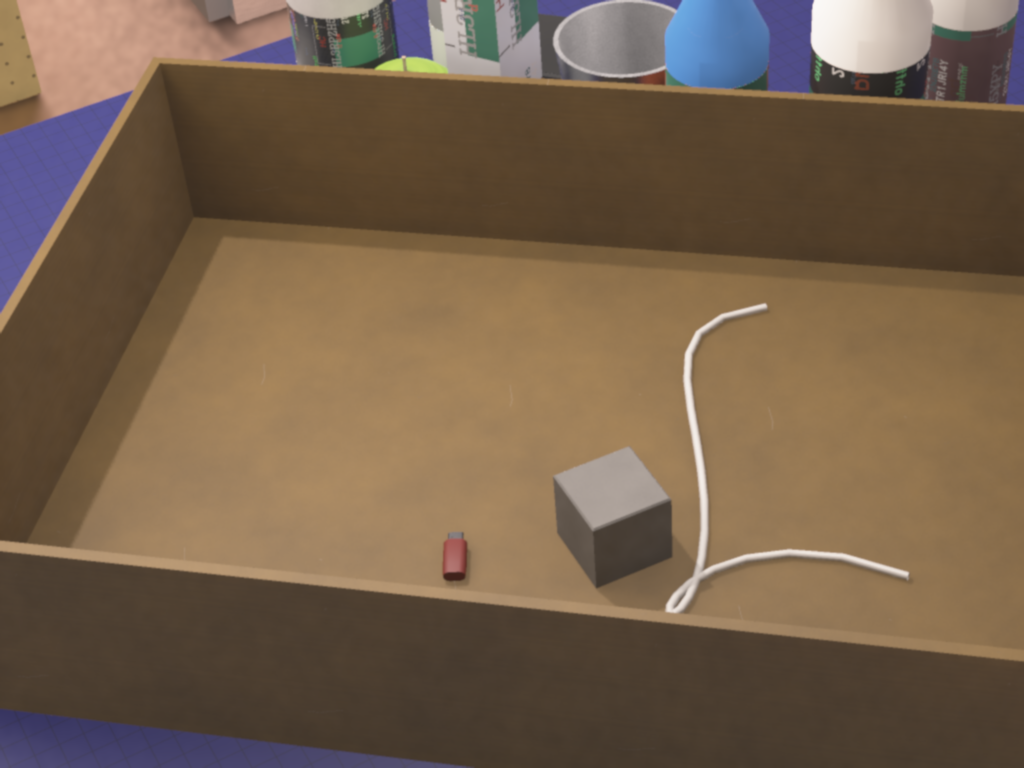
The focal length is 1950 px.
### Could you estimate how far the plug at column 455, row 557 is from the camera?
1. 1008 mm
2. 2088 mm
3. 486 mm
1. 1008 mm

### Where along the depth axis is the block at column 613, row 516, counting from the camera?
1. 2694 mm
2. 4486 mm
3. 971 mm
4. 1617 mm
3. 971 mm

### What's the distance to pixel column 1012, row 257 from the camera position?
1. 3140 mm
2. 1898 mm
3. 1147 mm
3. 1147 mm

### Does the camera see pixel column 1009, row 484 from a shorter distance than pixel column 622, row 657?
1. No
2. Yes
1. No

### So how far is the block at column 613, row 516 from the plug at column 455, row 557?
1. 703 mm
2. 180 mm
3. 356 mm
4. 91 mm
4. 91 mm

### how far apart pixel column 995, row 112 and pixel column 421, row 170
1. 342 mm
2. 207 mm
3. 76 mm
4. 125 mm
1. 342 mm

